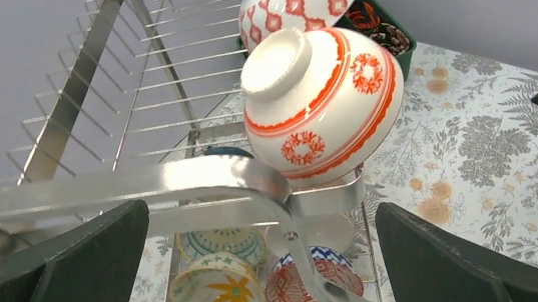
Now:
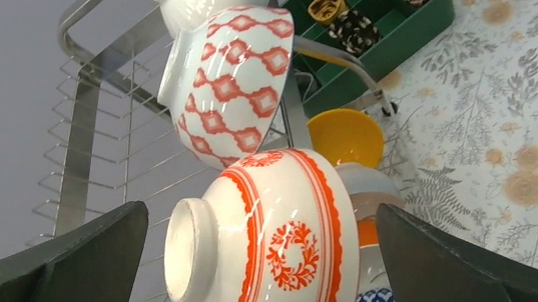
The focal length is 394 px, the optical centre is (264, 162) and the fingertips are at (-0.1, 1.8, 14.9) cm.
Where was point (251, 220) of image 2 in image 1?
[341, 47]
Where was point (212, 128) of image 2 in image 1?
[293, 10]
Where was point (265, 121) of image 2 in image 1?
[333, 19]
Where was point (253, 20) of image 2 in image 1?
out of view
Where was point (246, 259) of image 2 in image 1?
[334, 65]
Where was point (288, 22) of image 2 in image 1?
out of view
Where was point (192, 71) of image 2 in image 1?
out of view
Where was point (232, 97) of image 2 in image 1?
out of view
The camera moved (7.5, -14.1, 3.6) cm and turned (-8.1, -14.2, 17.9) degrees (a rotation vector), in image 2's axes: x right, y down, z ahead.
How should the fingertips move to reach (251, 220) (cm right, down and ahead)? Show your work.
In image 1: (341, 47)
Lens distortion: small
Without the rotation = (341, 47) rotated by (8.1, 14.2, -17.9) degrees = (401, -65)
Shift in y = -65 - 220 = -285 px
Pixels from centre = -65 - 162 = -227 px
Depth = (focal length * move down - pixels from centre * move ahead) / shift = (394 * (-14.1) - (-227) * 3.6) / (-285) = (-5555.4 - (-817.2)) / (-285) = -4738.2 / (-285) = 16.6 cm
Right of the camera = (x - centre x) * depth / focal length = (251 - 264) * 16.6 / 394 = -0.5 cm
Down from the camera = (y - centre y) * depth / focal length = (220 - 162) * 16.6 / 394 = 2.4 cm
Offset = (right, down, depth) - fingertips = (-0.5, 2.4, 16.6) - (-0.1, 1.8, 14.9) = (-0.4, 0.6, 1.7) cm
Between the fingers? maybe
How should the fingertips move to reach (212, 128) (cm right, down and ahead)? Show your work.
In image 1: (293, 10)
Lens distortion: small
Without the rotation = (293, 10) rotated by (8.1, 14.2, -17.9) degrees = (335, -82)
Shift in y = -82 - 128 = -210 px
Pixels from centre = -82 - 162 = -244 px
Depth = (focal length * move down - pixels from centre * move ahead) / shift = (394 * (-14.1) - (-244) * 3.6) / (-210) = (-5555.4 - (-878.4)) / (-210) = -4677 / (-210) = 22.3 cm
Right of the camera = (x - centre x) * depth / focal length = (212 - 264) * 22.3 / 394 = -2.9 cm
Down from the camera = (y - centre y) * depth / focal length = (128 - 162) * 22.3 / 394 = -1.9 cm
Offset = (right, down, depth) - fingertips = (-2.9, -1.9, 22.3) - (-0.1, 1.8, 14.9) = (-2.8, -3.7, 7.4) cm
Between the fingers? no
